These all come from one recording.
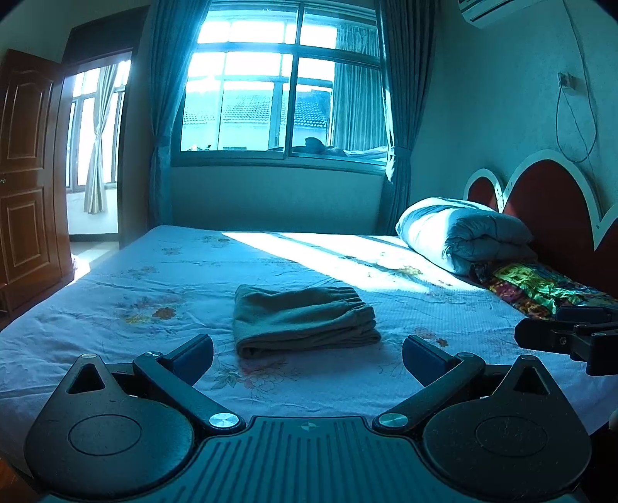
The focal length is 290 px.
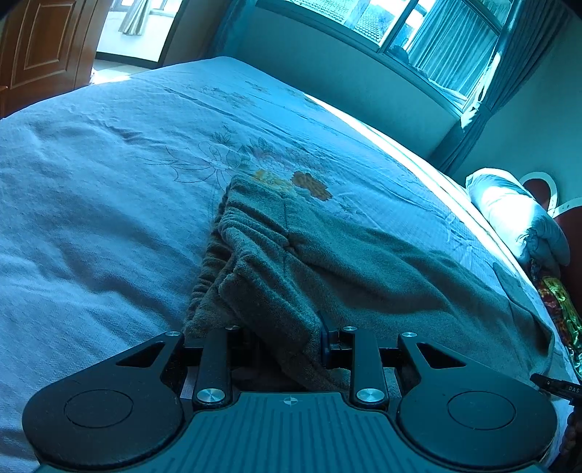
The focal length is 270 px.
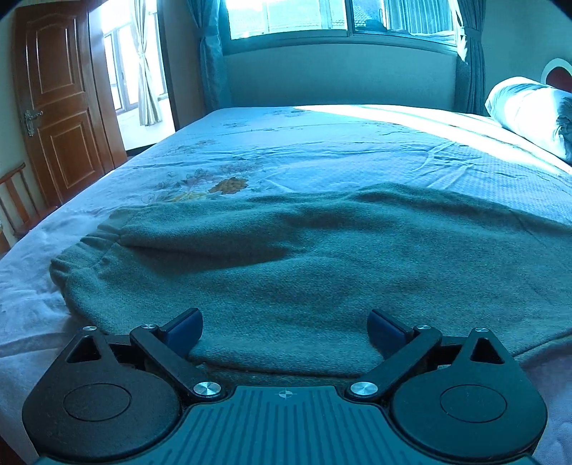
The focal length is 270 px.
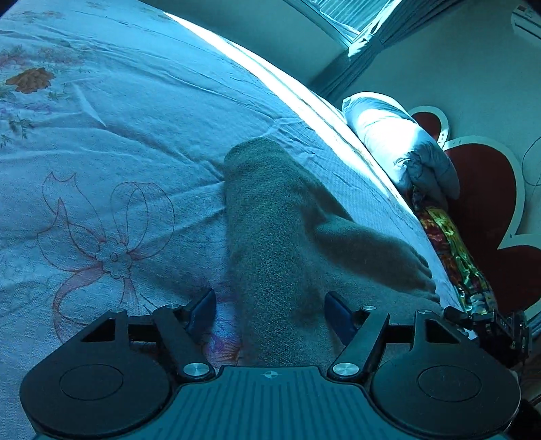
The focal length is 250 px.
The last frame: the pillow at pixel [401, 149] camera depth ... 31.3 inches
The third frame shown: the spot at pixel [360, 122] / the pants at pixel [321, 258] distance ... 23.9 inches
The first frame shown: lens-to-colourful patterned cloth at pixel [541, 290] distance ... 28.7 inches
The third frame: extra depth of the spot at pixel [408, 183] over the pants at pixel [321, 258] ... 4.8 inches
